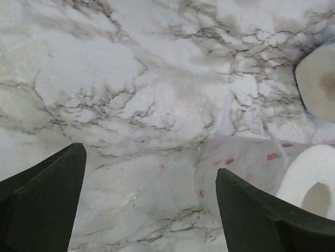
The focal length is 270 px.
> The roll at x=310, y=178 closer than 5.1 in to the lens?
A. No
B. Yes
A
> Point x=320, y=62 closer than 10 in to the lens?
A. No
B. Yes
A
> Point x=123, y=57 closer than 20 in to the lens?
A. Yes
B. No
A
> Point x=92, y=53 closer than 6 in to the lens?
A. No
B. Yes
A
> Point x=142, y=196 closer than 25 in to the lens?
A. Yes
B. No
A
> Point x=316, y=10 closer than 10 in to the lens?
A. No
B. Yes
A
